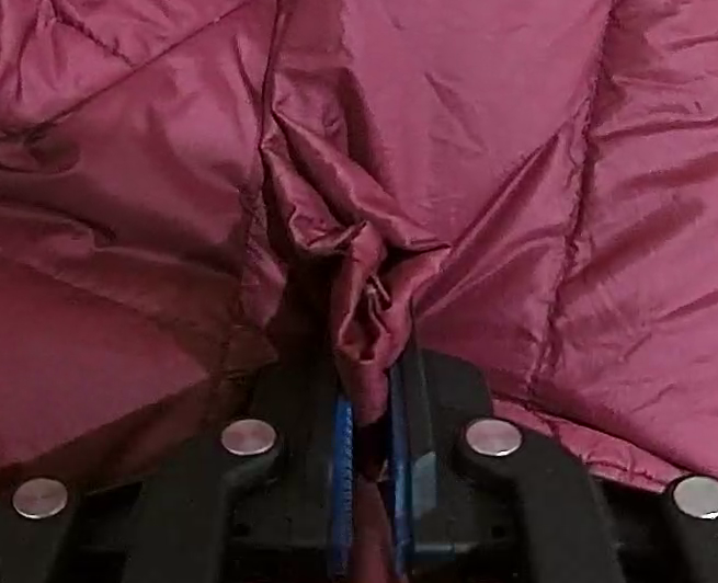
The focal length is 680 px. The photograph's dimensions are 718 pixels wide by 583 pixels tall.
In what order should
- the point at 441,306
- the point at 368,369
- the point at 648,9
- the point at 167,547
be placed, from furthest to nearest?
1. the point at 648,9
2. the point at 441,306
3. the point at 368,369
4. the point at 167,547

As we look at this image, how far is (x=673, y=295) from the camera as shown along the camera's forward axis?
0.14 meters

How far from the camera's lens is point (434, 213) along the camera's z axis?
12.1 centimetres

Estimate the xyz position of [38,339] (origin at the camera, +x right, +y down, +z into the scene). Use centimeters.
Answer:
(-4.6, 0.9, 9.0)

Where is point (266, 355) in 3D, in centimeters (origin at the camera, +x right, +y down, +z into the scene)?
(-1.4, 1.0, 10.4)

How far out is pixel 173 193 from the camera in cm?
10.1

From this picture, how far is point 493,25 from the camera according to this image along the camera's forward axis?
0.422 feet

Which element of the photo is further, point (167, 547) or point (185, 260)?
point (185, 260)

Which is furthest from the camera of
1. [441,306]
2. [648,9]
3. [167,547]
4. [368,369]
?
[648,9]

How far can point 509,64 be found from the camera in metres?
0.13

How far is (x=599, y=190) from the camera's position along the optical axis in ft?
0.44

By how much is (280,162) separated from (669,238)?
0.282ft

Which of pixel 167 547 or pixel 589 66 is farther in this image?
pixel 589 66

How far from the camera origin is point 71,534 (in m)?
0.07

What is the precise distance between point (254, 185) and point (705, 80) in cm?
11.5

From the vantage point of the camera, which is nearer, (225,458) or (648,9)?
(225,458)

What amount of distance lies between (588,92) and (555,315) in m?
0.05

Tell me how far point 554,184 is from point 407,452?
0.07 m

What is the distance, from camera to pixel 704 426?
13.3 cm

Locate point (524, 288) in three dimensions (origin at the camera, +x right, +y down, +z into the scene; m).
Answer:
(0.031, 0.000, 0.125)

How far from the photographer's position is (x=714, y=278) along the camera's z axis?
0.14 metres

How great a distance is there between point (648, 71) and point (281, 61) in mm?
88
